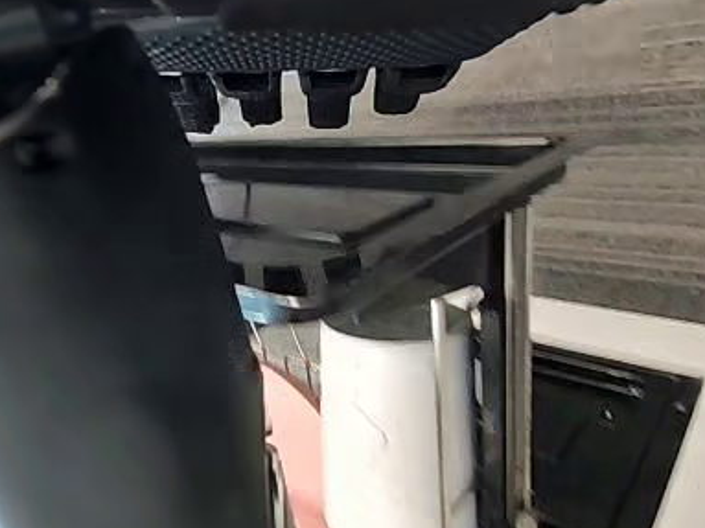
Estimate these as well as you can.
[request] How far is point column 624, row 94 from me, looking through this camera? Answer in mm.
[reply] 626 mm
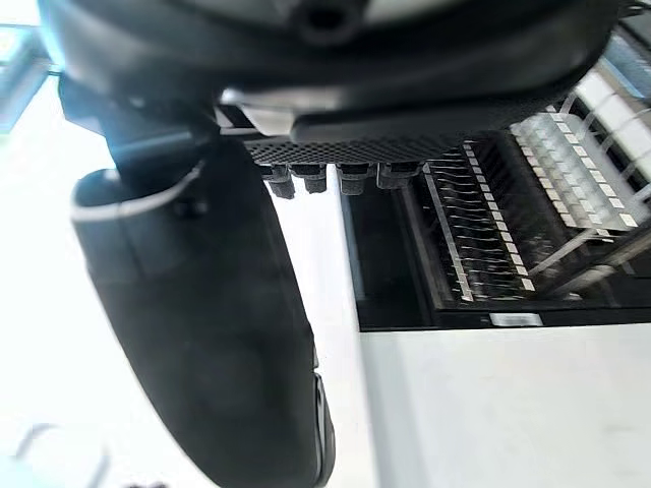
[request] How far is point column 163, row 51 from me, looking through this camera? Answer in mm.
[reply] 43 mm
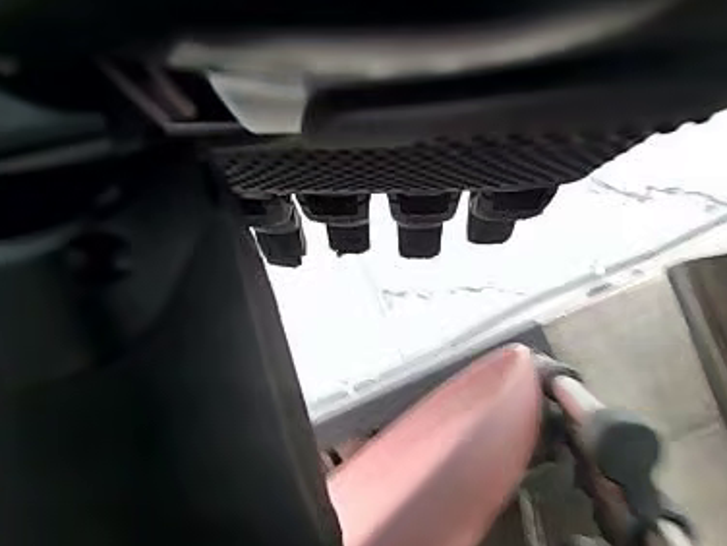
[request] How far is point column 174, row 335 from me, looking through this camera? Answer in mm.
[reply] 51 mm
